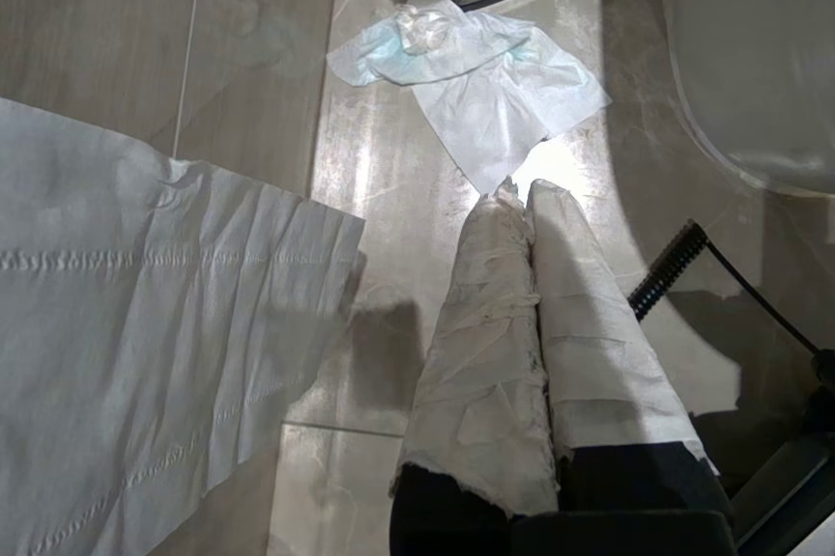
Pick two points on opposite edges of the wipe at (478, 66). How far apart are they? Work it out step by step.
Actual size ≈ 13.6 cm
Opposite edges: (431, 125), (517, 19)
Apparent size = √((517 − 431)² + (125 − 19)²) = 136 px
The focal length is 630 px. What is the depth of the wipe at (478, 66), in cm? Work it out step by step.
Distance = focal length × actual size ÷ apparent size = 630 × 13.6 ÷ 136 = 63.0 cm
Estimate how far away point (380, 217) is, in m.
0.629
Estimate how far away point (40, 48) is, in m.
0.248
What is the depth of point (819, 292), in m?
0.618
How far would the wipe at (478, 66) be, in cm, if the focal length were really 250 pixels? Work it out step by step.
Distance = focal length × actual size ÷ apparent size = 250 × 13.6 ÷ 136 = 25.0 cm
